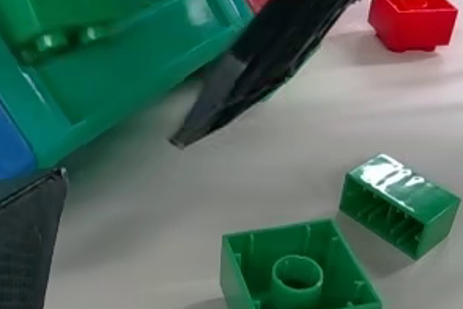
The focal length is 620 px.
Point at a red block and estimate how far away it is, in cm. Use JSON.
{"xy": [411, 14], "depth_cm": 29.8}
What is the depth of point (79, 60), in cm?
19.0
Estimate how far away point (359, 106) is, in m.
0.264
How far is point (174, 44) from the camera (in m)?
0.219
